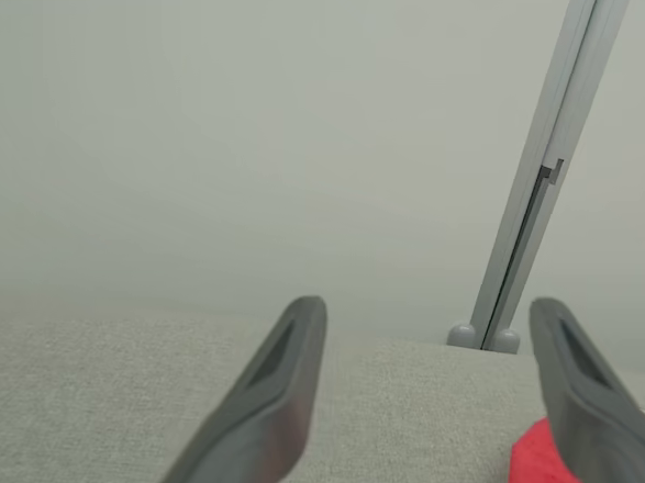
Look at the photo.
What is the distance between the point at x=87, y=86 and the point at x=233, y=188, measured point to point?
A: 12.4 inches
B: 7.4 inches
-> B
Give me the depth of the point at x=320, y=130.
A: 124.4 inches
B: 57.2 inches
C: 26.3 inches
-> C
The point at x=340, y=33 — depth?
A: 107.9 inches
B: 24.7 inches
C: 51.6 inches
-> B
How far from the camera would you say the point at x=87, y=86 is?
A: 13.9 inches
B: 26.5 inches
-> B
